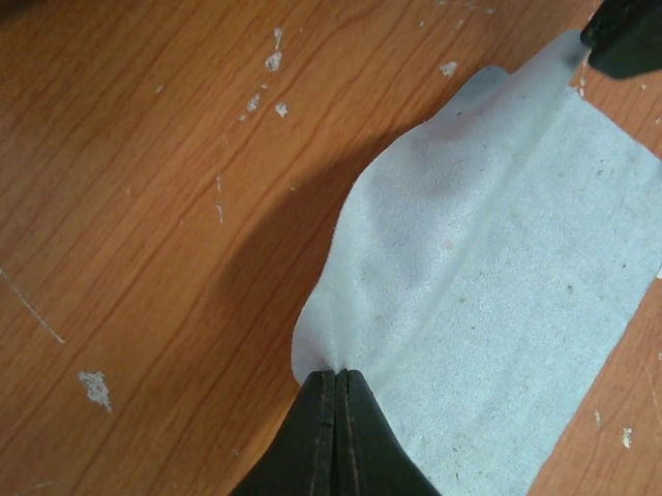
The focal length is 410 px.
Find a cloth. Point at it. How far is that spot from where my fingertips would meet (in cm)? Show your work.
Where the fingertips would meet: pixel (333, 397), depth ≈ 9.5 cm
Cloth: pixel (494, 257), depth ≈ 13.2 cm
Ahead = object depth - fingertip depth = 13.2 - 9.5 = 3.7 cm
Right of the fingertips ≈ 5.3 cm
Down from the fingertips ≈ -3.2 cm
Distance = √(ahead² + right² + down²) = √(3.7² + 5.3² + (-3.2)²) = 7.2 cm
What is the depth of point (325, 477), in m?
0.061
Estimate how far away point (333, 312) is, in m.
0.106
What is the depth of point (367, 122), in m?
0.133
